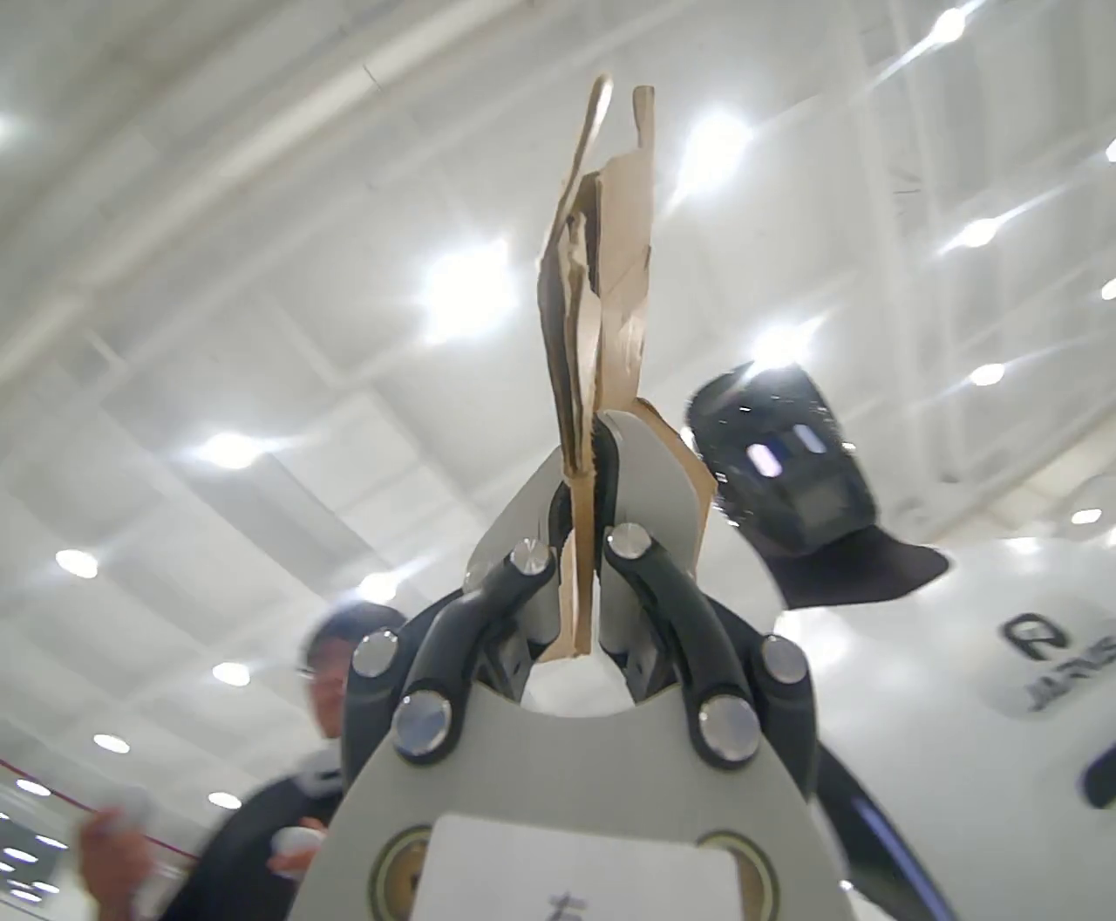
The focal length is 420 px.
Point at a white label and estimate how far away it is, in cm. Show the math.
Location: (493, 871)
Opposite edges: (424, 867), (735, 867)
Span in the image = 735 - 424 = 311 px
Real span ≈ 3.6 cm
Depth = focal length * real span / span in the image = 420 * 3.6 / 311 = 4.9 cm
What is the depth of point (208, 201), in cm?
349.0
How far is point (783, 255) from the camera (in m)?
4.046
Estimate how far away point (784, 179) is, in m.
3.769
